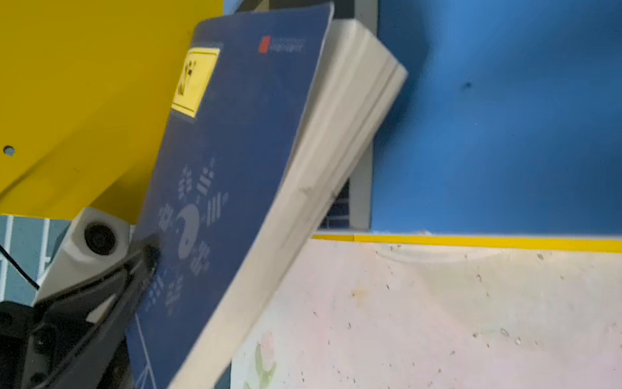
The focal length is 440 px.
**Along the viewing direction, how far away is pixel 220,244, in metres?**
~0.140 metres

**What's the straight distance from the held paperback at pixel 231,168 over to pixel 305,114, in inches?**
~1.5 inches

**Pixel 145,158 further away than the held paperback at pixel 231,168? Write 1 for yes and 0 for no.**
1

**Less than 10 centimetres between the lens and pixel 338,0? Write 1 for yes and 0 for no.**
0

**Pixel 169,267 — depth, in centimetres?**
~16.4 centimetres

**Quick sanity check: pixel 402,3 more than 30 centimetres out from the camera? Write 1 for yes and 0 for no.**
0

